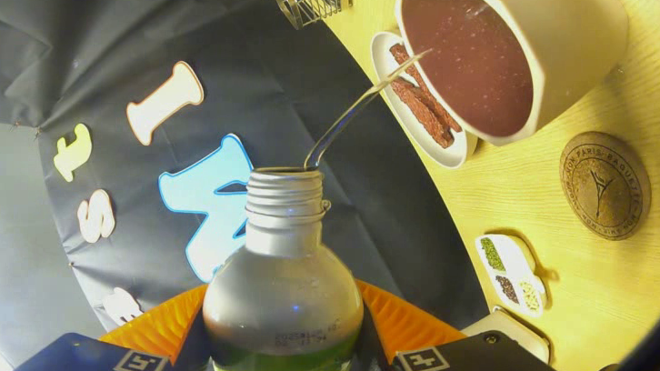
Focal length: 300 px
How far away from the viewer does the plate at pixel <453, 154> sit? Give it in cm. 36.2 cm
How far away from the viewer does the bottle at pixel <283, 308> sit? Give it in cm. 8.9 cm
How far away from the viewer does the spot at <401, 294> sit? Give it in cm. 59.6 cm
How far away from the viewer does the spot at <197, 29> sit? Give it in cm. 71.3 cm
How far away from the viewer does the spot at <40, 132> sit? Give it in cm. 87.2 cm
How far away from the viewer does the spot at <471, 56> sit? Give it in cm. 10.6 cm
